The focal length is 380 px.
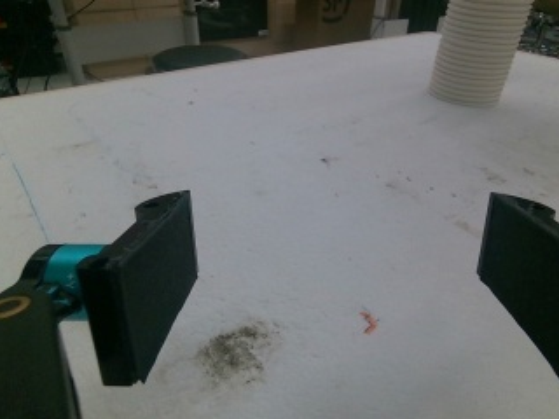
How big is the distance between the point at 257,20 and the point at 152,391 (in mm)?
2886

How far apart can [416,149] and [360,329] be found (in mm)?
178

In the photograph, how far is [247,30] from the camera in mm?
2651

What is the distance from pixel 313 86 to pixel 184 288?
34.2 cm

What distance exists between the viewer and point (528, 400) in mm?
127

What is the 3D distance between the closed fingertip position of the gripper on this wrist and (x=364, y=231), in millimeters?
95

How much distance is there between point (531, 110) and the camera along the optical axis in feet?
1.179

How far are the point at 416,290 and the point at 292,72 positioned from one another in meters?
0.341

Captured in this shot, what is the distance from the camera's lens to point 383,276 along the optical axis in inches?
6.92

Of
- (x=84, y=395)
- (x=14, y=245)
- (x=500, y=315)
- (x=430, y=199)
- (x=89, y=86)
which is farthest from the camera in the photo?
(x=89, y=86)

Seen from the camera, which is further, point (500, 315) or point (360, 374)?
point (500, 315)

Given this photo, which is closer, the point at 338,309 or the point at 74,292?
the point at 74,292

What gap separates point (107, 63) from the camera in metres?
1.902

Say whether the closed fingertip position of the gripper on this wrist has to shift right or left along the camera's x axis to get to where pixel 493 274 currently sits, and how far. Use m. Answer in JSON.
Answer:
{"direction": "right", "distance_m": 0.041}

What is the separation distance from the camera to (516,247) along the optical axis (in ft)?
0.288

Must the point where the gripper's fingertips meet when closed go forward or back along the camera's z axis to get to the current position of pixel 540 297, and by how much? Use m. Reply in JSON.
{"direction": "back", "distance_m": 0.034}

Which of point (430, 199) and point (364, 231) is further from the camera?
point (430, 199)

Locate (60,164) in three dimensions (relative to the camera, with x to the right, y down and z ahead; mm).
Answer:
(-143, -29, 257)

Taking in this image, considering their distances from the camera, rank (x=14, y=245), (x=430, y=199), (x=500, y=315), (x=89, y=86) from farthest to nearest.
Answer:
(x=89, y=86), (x=430, y=199), (x=14, y=245), (x=500, y=315)

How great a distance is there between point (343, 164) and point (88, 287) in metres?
0.213

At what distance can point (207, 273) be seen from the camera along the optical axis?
0.178 metres

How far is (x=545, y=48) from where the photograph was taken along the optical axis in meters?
2.884

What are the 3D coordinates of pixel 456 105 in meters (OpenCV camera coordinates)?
(0.176, -0.103, 0.364)

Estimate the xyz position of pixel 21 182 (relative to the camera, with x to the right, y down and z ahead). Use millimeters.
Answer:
(-156, -16, 239)

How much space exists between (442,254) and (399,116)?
0.187 m

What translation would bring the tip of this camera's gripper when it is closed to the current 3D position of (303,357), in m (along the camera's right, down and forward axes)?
(-0.008, 0.048, 0.029)

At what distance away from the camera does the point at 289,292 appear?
0.168 metres
